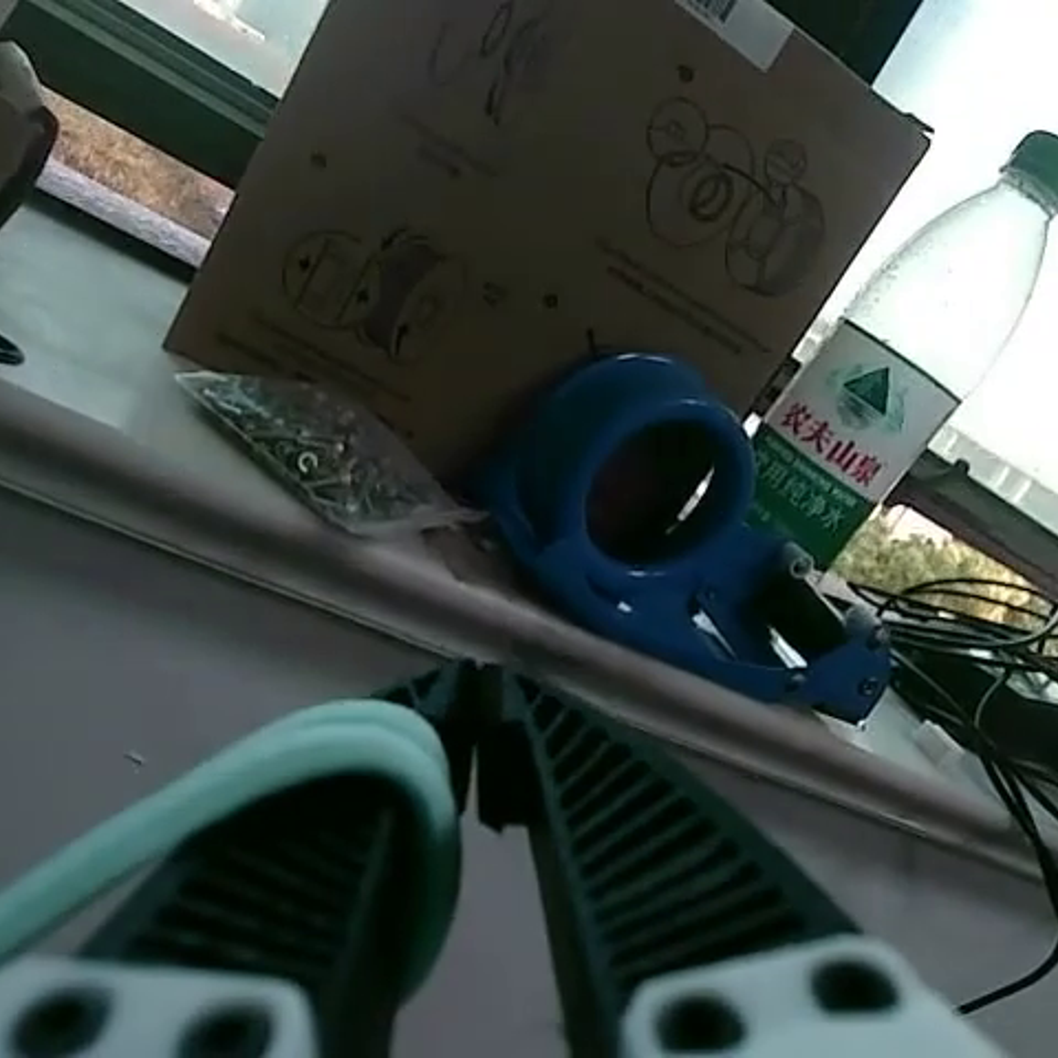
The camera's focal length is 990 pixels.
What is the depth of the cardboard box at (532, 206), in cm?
36.4
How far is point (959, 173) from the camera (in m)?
0.685
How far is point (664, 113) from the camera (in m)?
0.348
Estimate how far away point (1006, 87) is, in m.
0.669
